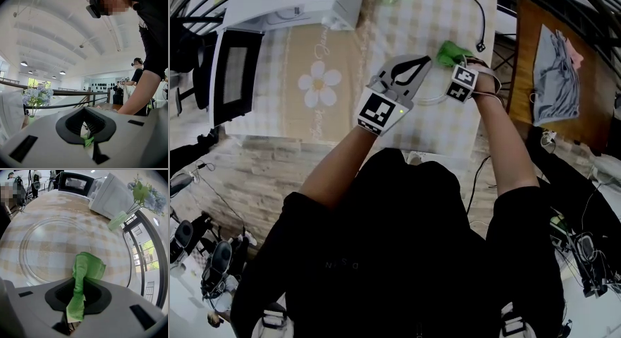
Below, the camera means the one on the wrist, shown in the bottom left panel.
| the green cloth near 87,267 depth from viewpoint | 11 cm |
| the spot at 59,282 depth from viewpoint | 7 cm |
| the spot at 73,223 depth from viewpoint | 17 cm |
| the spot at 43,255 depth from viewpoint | 10 cm |
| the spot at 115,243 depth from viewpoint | 23 cm |
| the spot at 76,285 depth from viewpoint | 9 cm |
